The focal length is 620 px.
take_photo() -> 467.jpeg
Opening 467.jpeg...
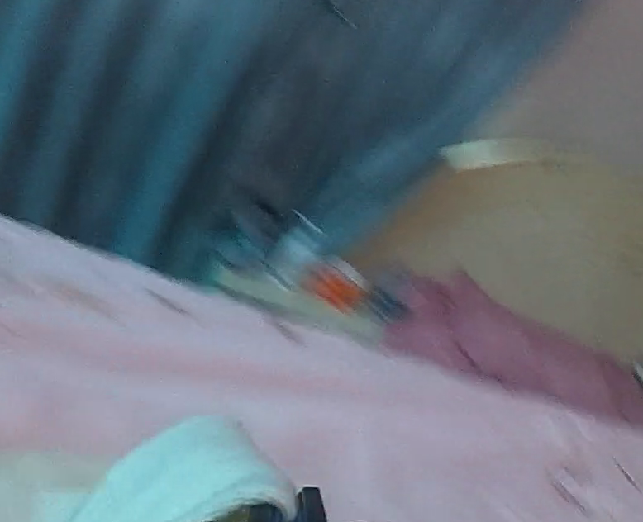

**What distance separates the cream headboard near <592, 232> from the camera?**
About 6.0 feet

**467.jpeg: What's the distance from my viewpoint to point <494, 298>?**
About 6.1 feet

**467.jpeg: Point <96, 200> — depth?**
About 4.8 feet

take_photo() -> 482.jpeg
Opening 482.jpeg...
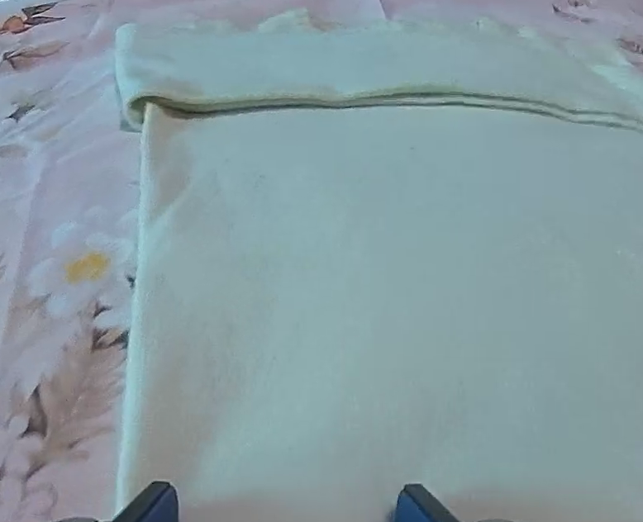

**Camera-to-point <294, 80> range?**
About 1.2 feet

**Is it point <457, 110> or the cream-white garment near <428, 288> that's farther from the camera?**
Point <457, 110>

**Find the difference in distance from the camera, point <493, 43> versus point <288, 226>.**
About 0.6 feet

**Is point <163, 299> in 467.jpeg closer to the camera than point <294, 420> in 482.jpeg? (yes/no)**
No

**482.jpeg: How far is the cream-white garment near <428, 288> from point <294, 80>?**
About 0.6 feet

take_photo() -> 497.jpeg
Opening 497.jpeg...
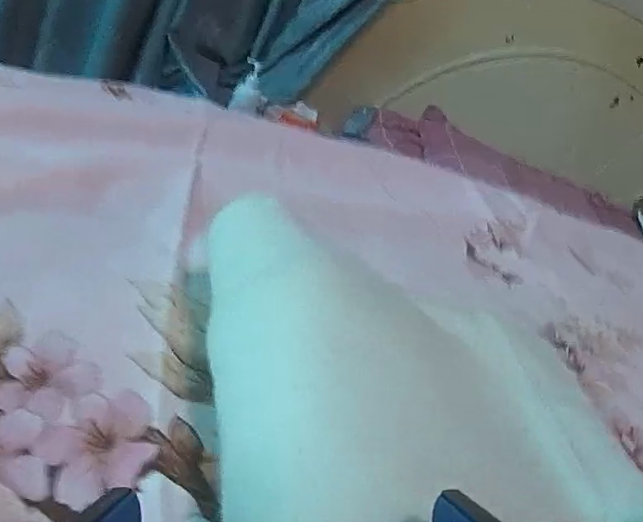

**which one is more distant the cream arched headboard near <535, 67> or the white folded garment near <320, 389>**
The cream arched headboard

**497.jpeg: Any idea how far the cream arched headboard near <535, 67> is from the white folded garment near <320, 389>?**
About 5.6 feet

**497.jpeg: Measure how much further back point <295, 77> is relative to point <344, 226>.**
About 3.5 feet

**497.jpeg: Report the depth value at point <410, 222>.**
About 1.4 feet

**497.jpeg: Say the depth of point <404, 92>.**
About 5.3 feet

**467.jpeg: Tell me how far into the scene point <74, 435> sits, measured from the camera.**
About 0.9 feet

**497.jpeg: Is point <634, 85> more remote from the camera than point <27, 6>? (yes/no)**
Yes

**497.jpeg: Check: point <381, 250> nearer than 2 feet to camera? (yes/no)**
Yes

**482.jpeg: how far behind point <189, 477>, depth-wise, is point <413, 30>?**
About 1.0 feet

